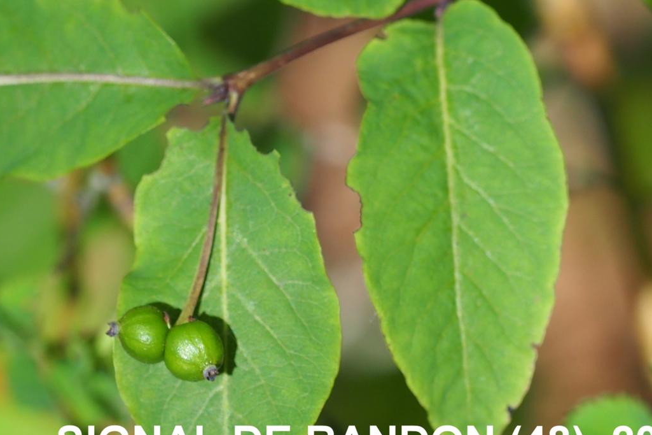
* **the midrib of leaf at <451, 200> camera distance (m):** 0.148
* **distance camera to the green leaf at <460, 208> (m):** 0.147
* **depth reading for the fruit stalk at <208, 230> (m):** 0.148
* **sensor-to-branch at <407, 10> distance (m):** 0.161
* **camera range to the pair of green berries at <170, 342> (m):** 0.140
